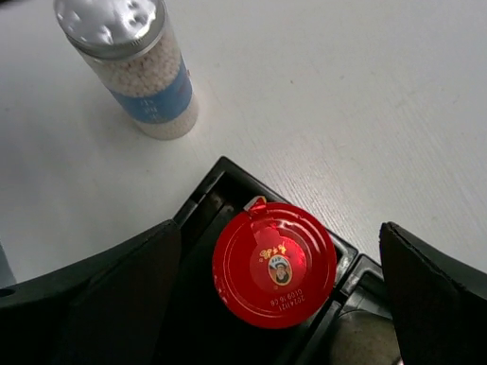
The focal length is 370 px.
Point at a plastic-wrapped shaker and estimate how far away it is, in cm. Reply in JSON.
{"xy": [111, 12], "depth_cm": 20.3}
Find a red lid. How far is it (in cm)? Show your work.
Position in the image: (274, 258)
Edges: (230, 309), (317, 221)
Span in the image = sqrt((317 - 230)^2 + (309 - 221)^2) = 124 px
Actual span ≈ 6.4 cm
Distance from the camera = focal length * actual span / span in the image = 370 * 6.4 / 124 = 19.1 cm
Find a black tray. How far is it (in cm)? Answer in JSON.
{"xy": [216, 362], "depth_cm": 30.0}
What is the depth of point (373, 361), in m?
0.288
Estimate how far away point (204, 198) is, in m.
0.261
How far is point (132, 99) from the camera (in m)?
0.257
